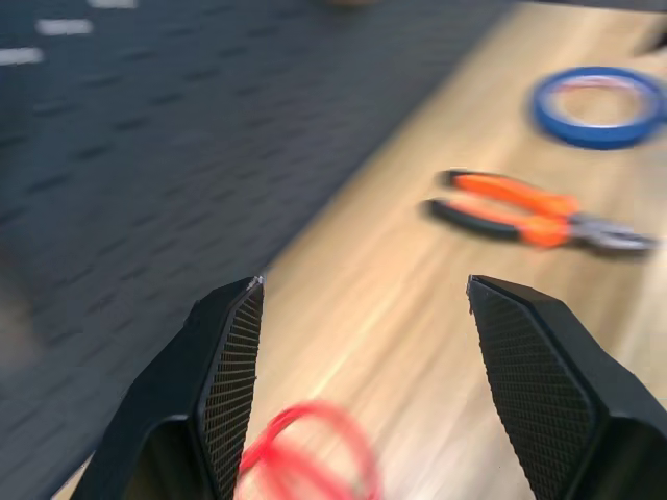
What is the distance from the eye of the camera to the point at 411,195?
0.38 meters

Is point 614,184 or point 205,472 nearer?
point 205,472

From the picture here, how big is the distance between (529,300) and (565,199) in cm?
28.8

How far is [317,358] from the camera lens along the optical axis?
29.5cm

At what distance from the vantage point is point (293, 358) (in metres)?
0.30

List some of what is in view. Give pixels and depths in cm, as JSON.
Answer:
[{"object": "pliers", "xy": [545, 221], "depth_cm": 31.6}]

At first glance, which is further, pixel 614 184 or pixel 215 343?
pixel 614 184

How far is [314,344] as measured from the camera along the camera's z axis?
30.2cm

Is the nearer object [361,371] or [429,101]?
[361,371]

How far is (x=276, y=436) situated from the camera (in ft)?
0.87

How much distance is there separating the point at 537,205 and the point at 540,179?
49 mm

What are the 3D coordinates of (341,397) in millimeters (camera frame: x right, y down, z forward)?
(6, 98, 275)

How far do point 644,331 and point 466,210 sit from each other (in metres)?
0.15

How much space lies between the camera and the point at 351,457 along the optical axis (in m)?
0.25

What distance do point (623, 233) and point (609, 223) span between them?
0.01 meters

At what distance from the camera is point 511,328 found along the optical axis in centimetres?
8.3

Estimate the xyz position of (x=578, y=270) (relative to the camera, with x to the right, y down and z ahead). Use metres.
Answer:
(0.181, 0.013, 0.299)

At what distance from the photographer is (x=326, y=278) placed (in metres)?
0.34
